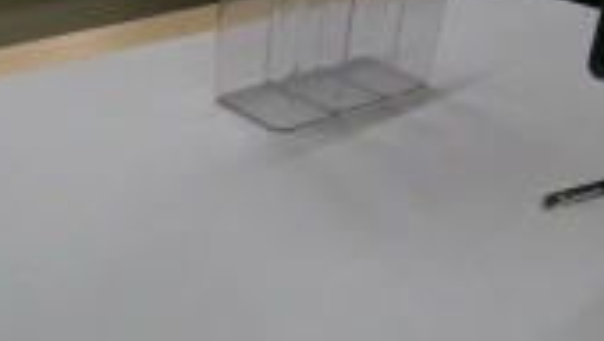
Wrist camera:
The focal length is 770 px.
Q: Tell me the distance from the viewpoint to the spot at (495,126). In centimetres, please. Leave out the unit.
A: 44.3
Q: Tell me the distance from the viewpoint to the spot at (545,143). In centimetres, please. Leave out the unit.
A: 43.0
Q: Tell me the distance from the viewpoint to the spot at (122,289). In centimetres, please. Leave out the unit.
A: 28.1
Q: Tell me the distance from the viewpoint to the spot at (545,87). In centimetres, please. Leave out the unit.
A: 50.1
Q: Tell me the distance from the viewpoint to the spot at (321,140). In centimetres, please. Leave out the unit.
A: 40.8
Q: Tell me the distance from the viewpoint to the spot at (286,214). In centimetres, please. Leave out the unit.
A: 33.9
